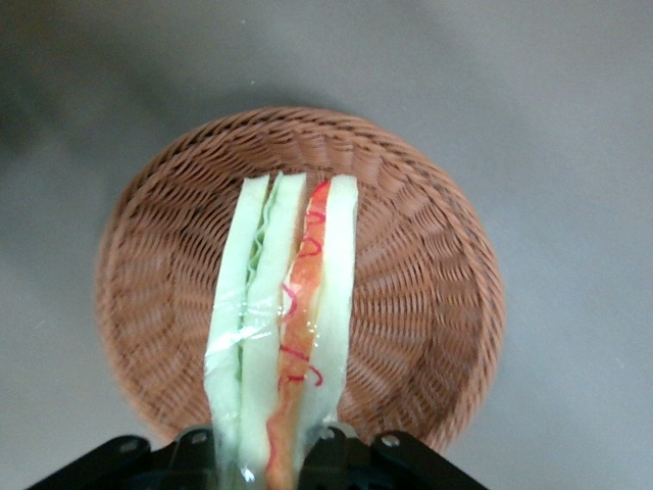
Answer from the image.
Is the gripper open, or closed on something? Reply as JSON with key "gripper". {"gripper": "closed on something"}
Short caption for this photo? Gripper holding a wrapped sandwich over a wicker basket
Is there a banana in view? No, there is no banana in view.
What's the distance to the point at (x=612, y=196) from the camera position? 11.6 inches
